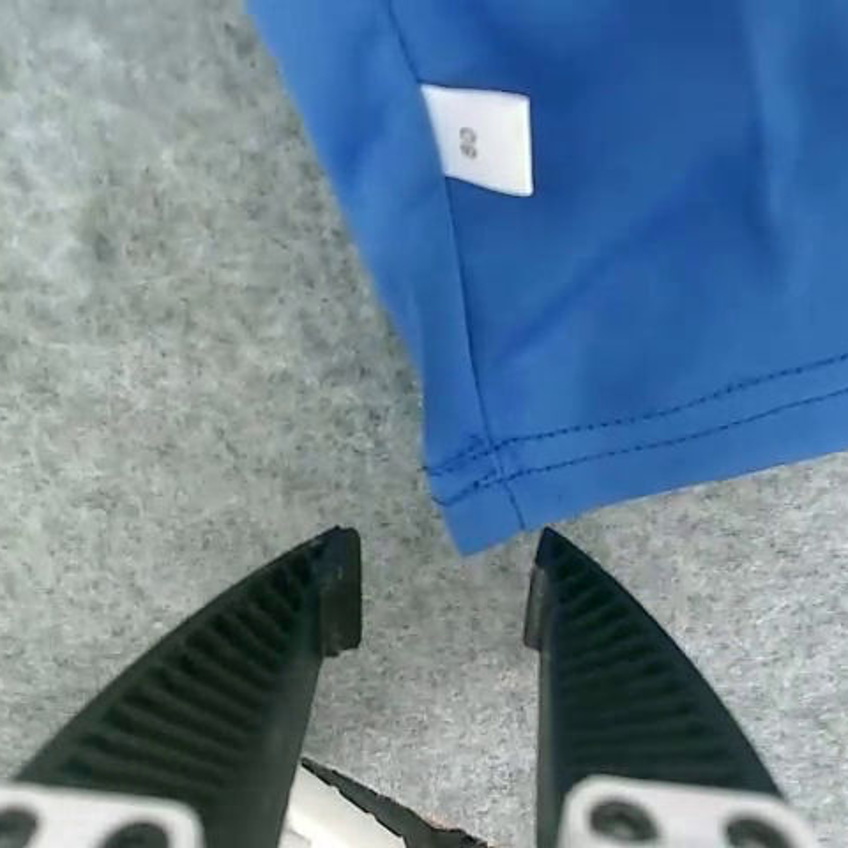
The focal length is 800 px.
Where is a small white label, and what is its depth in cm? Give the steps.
Pixel: (483, 133)
Endpoints: (477, 90), (477, 184)
Span in pixels = 184 - 90 = 94 px
True span ≈ 1.3 cm
Depth = focal length · true span / span in pixels = 800 · 1.3 / 94 = 11.1 cm
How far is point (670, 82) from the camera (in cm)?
11.5
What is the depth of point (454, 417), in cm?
14.2
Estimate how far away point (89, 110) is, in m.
0.15
